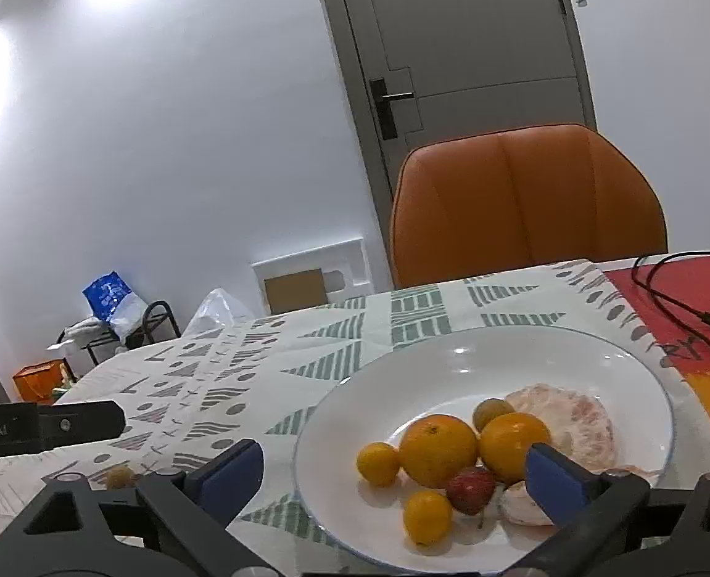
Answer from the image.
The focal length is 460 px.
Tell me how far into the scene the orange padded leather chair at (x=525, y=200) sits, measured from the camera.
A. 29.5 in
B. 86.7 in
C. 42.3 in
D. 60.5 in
A

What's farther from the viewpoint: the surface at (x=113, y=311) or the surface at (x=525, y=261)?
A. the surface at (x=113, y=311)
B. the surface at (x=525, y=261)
A

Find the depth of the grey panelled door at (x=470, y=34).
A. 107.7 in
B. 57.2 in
B

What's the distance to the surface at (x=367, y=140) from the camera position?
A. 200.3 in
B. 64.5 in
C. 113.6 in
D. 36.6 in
B

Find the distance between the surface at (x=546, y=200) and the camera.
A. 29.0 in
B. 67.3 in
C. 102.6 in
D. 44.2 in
A

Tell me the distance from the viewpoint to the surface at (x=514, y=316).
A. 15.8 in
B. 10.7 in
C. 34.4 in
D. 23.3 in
A

